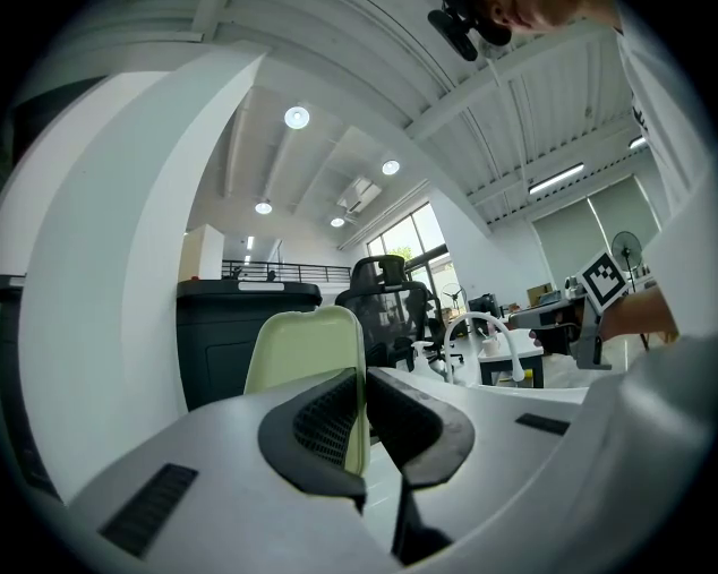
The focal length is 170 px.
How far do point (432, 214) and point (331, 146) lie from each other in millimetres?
3946

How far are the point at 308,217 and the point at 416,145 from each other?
641.9 cm

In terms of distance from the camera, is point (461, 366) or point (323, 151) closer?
point (461, 366)

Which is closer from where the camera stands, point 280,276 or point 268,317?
point 268,317

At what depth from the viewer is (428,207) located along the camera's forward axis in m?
5.49

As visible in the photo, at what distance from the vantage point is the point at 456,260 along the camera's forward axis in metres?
4.57

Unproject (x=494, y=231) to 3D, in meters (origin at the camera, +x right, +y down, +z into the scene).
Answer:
(3.609, -1.484, 3.770)

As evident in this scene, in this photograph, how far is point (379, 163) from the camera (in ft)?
16.39

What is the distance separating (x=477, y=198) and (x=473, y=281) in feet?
8.02

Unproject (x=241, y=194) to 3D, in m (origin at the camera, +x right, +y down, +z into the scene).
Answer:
(-4.318, -3.430, 5.153)

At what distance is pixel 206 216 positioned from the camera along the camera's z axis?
4.48 meters

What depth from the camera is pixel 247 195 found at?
208.45 inches

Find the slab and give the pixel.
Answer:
[308,353]

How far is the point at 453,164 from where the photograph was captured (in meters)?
1.89

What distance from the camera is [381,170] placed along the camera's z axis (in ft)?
17.29

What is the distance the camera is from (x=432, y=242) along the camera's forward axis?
547.8cm

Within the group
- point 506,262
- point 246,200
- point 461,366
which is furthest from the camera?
point 246,200

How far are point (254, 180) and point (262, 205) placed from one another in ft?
4.42
